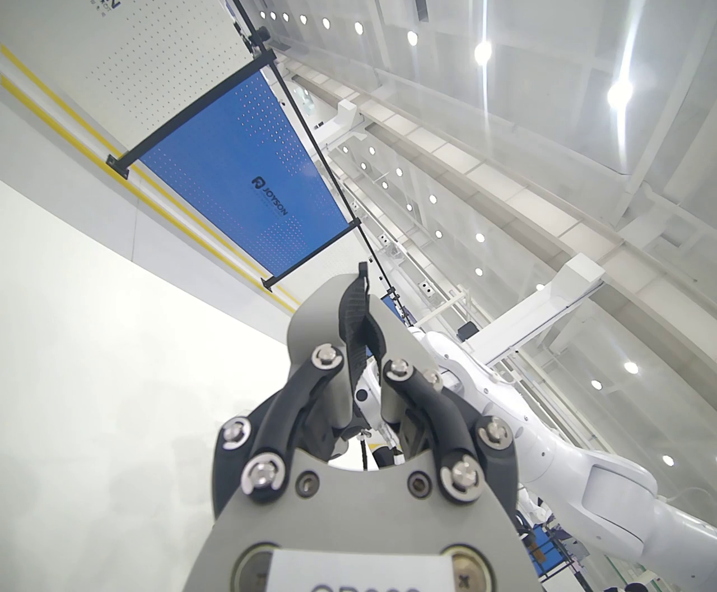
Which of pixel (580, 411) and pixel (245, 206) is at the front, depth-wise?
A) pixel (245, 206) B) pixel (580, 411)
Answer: A)
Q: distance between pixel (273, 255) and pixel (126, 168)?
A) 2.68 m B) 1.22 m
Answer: B)
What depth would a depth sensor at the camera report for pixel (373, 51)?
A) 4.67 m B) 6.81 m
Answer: A)
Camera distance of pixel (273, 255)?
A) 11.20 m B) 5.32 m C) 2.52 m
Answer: C)
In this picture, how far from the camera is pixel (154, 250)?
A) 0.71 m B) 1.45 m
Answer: B)
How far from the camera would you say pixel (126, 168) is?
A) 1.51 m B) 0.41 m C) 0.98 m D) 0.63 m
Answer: A)
